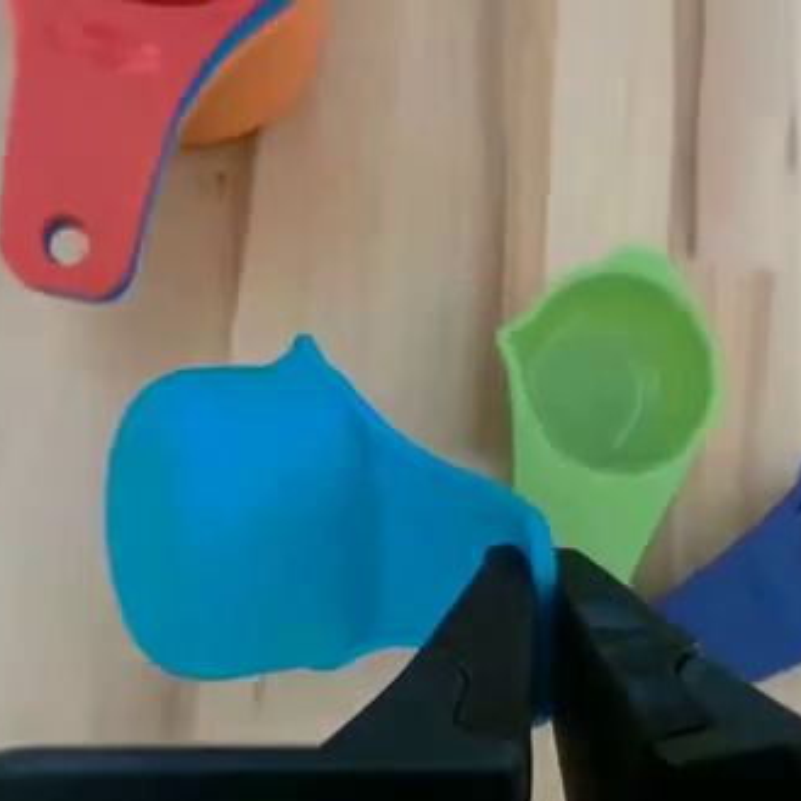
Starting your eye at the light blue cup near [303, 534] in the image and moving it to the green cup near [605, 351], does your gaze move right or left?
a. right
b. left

a

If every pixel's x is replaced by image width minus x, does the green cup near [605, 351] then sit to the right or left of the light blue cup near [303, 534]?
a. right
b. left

b

